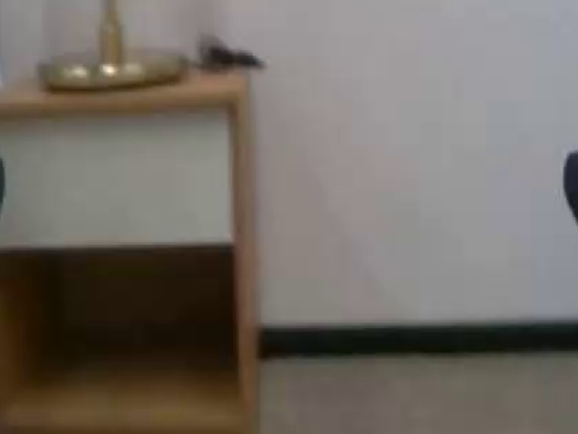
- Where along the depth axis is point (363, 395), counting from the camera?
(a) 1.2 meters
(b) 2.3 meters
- a
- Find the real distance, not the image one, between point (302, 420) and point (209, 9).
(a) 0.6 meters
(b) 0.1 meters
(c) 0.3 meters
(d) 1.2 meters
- a
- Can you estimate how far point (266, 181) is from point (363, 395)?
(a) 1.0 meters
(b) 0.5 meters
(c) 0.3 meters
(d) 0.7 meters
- c
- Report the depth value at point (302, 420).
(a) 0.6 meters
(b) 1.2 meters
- b
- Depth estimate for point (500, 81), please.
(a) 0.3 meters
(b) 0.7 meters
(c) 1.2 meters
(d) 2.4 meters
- c
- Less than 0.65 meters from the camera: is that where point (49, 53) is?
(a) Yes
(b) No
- b
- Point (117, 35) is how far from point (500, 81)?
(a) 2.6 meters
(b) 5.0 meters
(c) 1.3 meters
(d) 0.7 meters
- d
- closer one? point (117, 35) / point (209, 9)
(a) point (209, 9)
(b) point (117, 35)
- b
